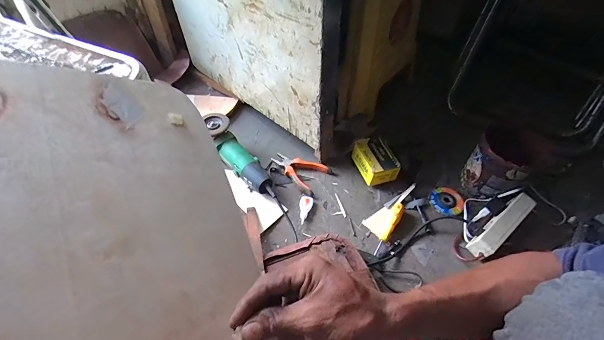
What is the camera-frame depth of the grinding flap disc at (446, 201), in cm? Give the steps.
Opposite edges: (428, 201), (464, 201)
Real span across the view ≈ 9.1 cm
Span in the image = 464 − 428 = 36 px
Focal length ≈ 310 px
Depth = focal length × real span ÷ span in the image = 310 × 9.1 ÷ 36 = 78.4 cm
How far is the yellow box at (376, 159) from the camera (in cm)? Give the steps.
Opposite edges: (363, 138), (387, 182)
Real span across the view ≈ 13.5 cm
Span in the image = √((387 − 363)² + (182 − 138)²) = 50 px
Depth = focal length × real span ÷ span in the image = 310 × 13.5 ÷ 50 = 83.7 cm
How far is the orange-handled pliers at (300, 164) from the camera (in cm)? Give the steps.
Opposite edges: (272, 157), (312, 196)
Real span across the view ≈ 15.0 cm
Span in the image = √((312 − 272)² + (196 − 157)²) = 56 px
Depth = focal length × real span ÷ span in the image = 310 × 15.0 ÷ 56 = 83.0 cm
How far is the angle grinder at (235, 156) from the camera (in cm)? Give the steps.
Opposite edges: (212, 113), (275, 198)
Real span across the view ≈ 27.4 cm
Span in the image = √((275 − 212)² + (198 − 113)²) = 106 px
Depth = focal length × real span ÷ span in the image = 310 × 27.4 ÷ 106 = 80.1 cm
